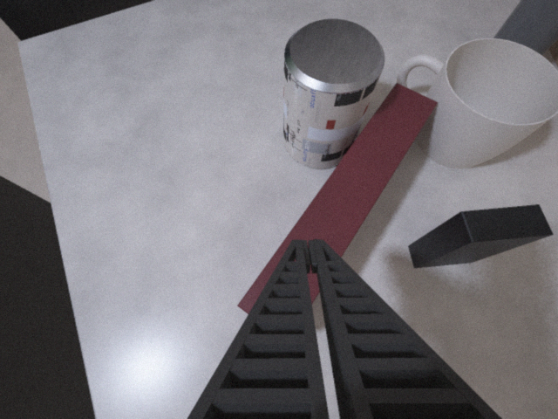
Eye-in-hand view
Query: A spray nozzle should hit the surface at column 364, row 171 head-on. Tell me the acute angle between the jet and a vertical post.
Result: 0 deg
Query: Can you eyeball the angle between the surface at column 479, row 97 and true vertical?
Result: 10 deg
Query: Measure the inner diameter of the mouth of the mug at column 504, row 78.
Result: 92 mm
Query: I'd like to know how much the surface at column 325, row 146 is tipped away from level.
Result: 90 deg
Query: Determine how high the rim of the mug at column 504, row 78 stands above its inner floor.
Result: 71 mm
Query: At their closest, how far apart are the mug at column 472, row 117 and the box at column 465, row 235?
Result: 69 mm
